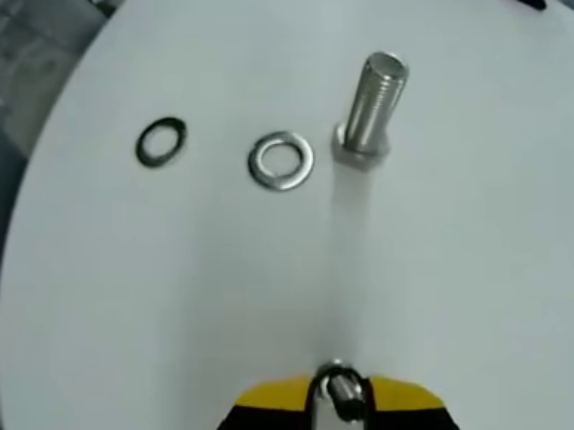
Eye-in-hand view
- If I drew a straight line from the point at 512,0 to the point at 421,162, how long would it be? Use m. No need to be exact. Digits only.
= 0.35
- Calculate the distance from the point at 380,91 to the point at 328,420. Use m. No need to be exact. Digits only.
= 0.15
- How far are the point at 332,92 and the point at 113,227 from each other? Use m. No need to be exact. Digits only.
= 0.15
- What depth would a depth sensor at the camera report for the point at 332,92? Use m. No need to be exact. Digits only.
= 0.19
